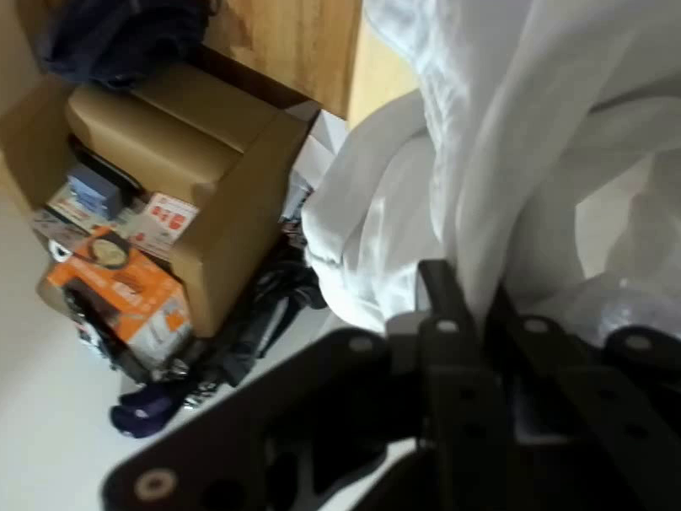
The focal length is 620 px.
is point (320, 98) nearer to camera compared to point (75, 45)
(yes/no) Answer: no
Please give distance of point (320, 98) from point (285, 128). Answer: 0.17 metres
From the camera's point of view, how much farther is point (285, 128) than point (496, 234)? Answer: 1.76 metres
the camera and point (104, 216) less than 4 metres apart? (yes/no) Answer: yes
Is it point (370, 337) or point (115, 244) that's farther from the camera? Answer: point (115, 244)
